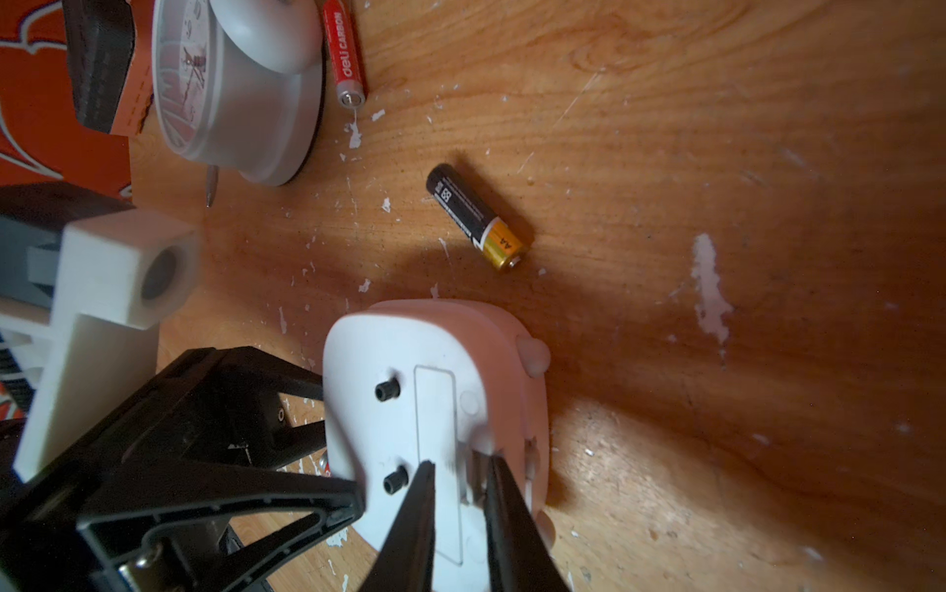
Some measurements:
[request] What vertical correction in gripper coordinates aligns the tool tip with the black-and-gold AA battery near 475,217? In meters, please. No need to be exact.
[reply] In the gripper frame, the vertical correction needed to align with the black-and-gold AA battery near 475,217 is 0.06 m up.
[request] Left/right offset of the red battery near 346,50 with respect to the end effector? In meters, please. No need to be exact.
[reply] The lateral shift required before the jaws line up with the red battery near 346,50 is 0.06 m left.
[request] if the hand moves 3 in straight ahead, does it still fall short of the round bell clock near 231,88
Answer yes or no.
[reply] Yes
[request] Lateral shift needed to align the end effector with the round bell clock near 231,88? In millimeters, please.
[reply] Measured sideways from the fingers, the position of the round bell clock near 231,88 is 117 mm left.
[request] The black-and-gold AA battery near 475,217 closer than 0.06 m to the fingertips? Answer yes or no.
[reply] No
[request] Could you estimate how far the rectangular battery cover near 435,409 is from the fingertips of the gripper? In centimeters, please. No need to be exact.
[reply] The straight-line distance between the gripper tips and the rectangular battery cover near 435,409 is 2 cm.
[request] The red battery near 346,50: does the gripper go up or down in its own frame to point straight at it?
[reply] In the gripper's own frame, pointing straight at the red battery near 346,50 requires the gripper to move up.
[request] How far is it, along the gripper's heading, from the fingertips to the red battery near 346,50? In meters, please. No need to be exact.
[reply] Ignoring sideways offset, the red battery near 346,50 is ahead of the fingertips along the gripper's axis by 0.13 m.
